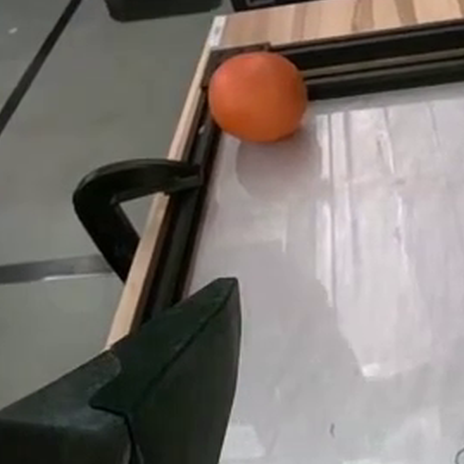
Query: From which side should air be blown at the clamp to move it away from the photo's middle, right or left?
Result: right
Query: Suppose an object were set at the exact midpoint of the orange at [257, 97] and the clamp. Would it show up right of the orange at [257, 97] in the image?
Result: no
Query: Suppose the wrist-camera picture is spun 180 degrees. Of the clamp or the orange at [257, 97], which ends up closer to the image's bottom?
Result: the orange
